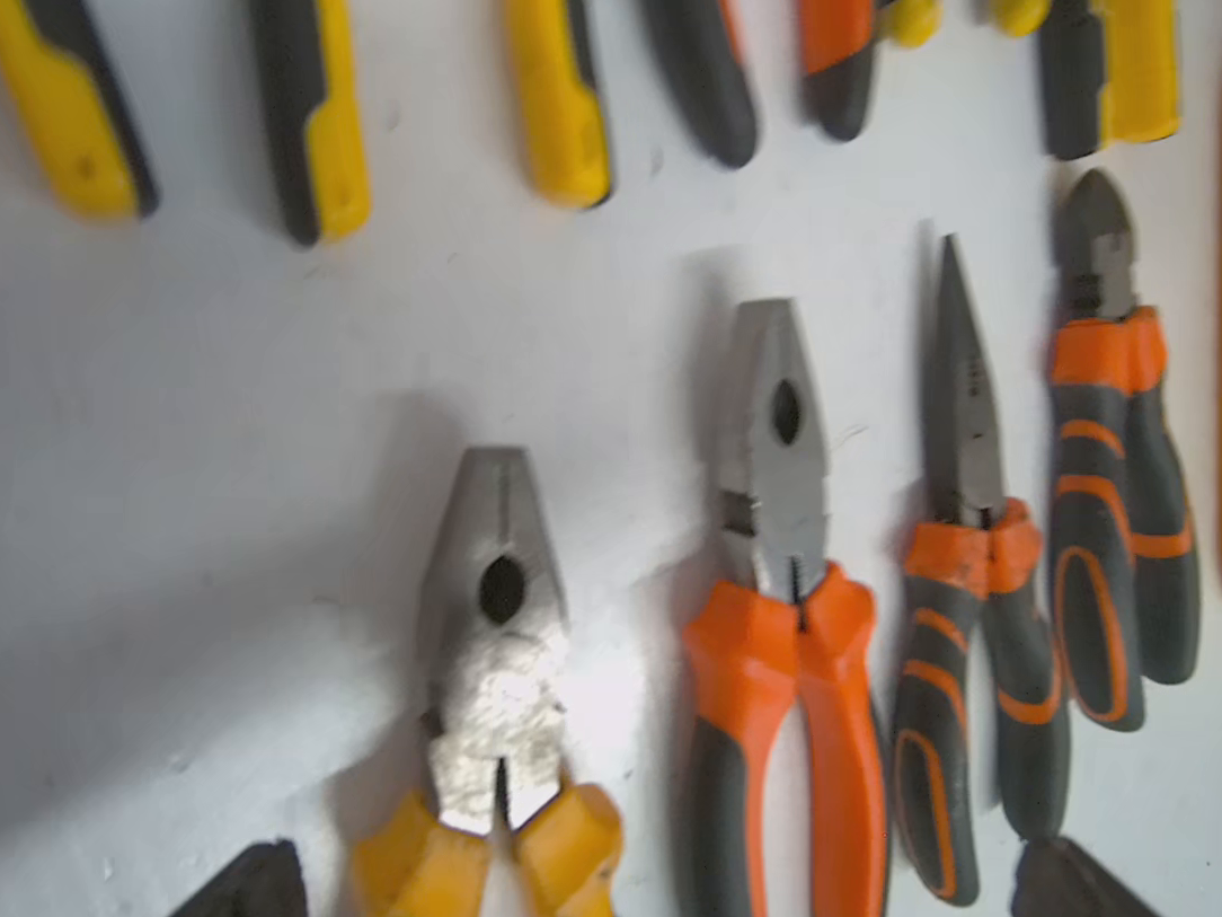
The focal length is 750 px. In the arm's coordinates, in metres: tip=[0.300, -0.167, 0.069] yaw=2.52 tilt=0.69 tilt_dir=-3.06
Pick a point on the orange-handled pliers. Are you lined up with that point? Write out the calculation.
Orange-handled pliers: pixel (777, 640)
Where the gripper would land if lowered vertically: (493, 730)
Gap right in the picture ~ 0.061 m
Gap up in the picture ~ 0.006 m
Picture right, in the arm's axes = (cos(yaw), sin(yaw)) = (cos(2.52), sin(2.52)) = (-0.813, 0.582)
Picture up, in the arm's axes = (-sin(yaw), cos(yaw)) = (-0.582, -0.813)
Move = gap right * picture right + gap up * picture up = 0.061 * (-0.813, 0.582) + 0.006 * (-0.582, -0.813) = (-0.053, 0.031) m
Target = tip + move = (0.300, -0.167) + (-0.053, 0.031) = (0.247, -0.136) m
Distance to move = sqrt((-0.053)**2 + 0.031**2) = 0.061 m
Lined up (within 0.02 m)? 0.061 >= 0.02, so no
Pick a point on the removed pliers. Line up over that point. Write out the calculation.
Removed pliers: pixel (492, 597)
Where the gripper would land if lowered vertically: (493, 730)
Gap right in the picture ~ 0.001 m
Gap up in the picture ~ 0.021 m
Picture right, in the arm's axes = (cos(yaw), sin(yaw)) = (cos(2.52), sin(2.52)) = (-0.813, 0.582)
Picture up, in the arm's axes = (-sin(yaw), cos(yaw)) = (-0.582, -0.813)
Move = gap right * picture right + gap up * picture up = 0.001 * (-0.813, 0.582) + 0.021 * (-0.582, -0.813) = (-0.013, -0.016) m
Target = tip + move = (0.300, -0.167) + (-0.013, -0.016) = (0.287, -0.183) m
Distance to move = sqrt((-0.013)**2 + (-0.016)**2) = 0.021 m
Already lined up (within 0.02 m)? 0.021 >= 0.02, so no
